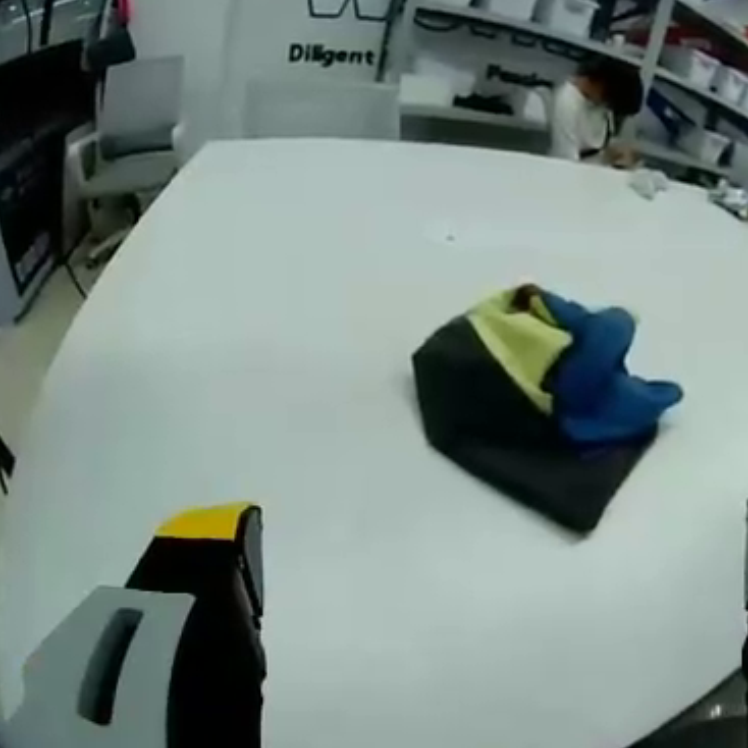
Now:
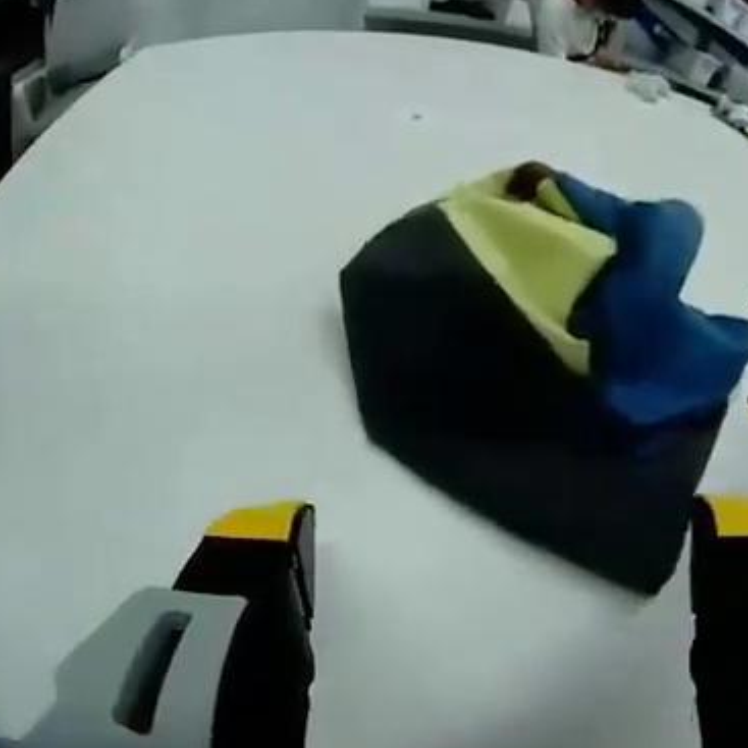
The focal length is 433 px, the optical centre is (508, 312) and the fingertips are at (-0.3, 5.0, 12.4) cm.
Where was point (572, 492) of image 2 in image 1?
[542, 475]
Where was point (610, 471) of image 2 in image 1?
[564, 465]
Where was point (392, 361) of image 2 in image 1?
[444, 405]
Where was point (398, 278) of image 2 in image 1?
[447, 361]
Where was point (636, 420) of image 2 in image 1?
[579, 437]
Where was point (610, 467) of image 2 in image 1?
[566, 464]
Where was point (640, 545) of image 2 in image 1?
[581, 505]
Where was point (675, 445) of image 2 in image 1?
[606, 453]
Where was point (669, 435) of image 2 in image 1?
[603, 448]
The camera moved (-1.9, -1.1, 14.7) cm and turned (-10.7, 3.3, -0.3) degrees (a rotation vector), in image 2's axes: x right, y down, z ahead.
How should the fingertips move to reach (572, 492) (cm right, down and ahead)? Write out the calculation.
Same point in image 1: (542, 475)
Lens distortion: small
Corrected for the turn = (542, 475) rotated by (10.7, -3.3, 0.3) degrees = (515, 388)
Parallax in y = 388 - 492 = -104 px
Pixels from centre = 388 - 312 = 76 px
Depth = (focal length * move down - pixels from centre * move ahead) / parallax = (433 * (-1.1) - 76 * 14.7) / (-104) = (-476.3 - 1117.2) / (-104) = -1593.5 / (-104) = 15.3 cm
Right of the camera ~ 2.5 cm
Down from the camera ~ 6.8 cm
Offset = (right, down, depth) - fingertips = (2.5, 6.8, 15.3) - (-0.3, 5.0, 12.4) = (2.8, 1.8, 2.9) cm
If I closed now, would that point be between the fingertips? no
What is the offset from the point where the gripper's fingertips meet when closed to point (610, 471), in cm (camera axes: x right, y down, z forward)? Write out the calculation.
Same point in image 1: (564, 465)
Lens distortion: small
Corrected for the turn = (564, 465) rotated by (10.7, -3.3, 0.3) degrees = (536, 378)
Parallax in y = 378 - 471 = -93 px
Pixels from centre = 378 - 312 = 66 px
Depth = (focal length * move down - pixels from centre * move ahead) / parallax = (433 * (-1.1) - 66 * 14.7) / (-93) = (-476.3 - 970.2) / (-93) = -1446.5 / (-93) = 15.6 cm
Right of the camera ~ 4.0 cm
Down from the camera ~ 6.1 cm
Offset = (right, down, depth) - fingertips = (4.0, 6.1, 15.6) - (-0.3, 5.0, 12.4) = (4.3, 1.1, 3.2) cm
If I closed now, would that point be between the fingertips? no
